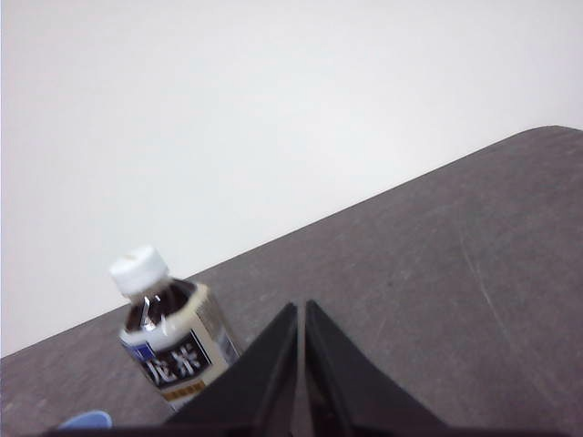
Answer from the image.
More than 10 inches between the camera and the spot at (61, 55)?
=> yes
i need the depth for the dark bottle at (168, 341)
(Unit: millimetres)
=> About 229 millimetres from the camera.
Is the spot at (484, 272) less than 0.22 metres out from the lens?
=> no
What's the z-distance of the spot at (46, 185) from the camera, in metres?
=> 0.666 metres from the camera.
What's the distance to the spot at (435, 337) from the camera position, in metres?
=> That's 0.371 metres.
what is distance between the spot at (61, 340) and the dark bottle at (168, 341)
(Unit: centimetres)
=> Best guess: 64.0 centimetres.
